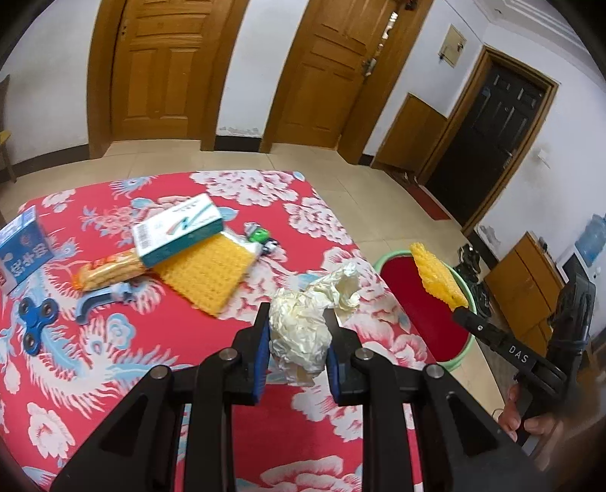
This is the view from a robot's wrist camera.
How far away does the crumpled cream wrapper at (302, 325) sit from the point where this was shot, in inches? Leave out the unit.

3.9

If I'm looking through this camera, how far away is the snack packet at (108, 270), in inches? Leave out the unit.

6.5

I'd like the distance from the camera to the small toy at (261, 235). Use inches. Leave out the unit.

11.0

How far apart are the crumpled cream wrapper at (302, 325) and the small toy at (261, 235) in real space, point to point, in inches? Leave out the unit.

7.6

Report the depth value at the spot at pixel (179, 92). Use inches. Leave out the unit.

49.3

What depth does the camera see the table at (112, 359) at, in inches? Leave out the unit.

5.4

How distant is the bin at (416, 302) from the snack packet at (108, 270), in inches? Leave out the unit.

22.5

